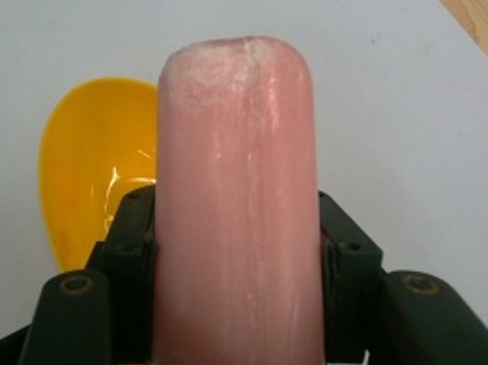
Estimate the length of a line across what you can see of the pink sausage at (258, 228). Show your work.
Actual span ≈ 3.1 cm
Edge pixels: (156, 228), (318, 228)
Apparent span = 318 − 156 = 162 px
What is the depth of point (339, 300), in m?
0.076
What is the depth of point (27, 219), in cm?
19.2
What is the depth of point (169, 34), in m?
0.226
